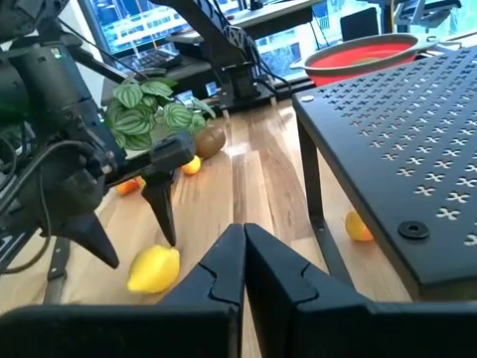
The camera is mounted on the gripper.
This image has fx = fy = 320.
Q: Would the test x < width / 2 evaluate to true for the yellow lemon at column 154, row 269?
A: yes
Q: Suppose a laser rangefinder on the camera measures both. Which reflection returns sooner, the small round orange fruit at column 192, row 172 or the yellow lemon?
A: the yellow lemon
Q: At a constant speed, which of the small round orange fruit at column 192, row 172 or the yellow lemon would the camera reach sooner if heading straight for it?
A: the yellow lemon
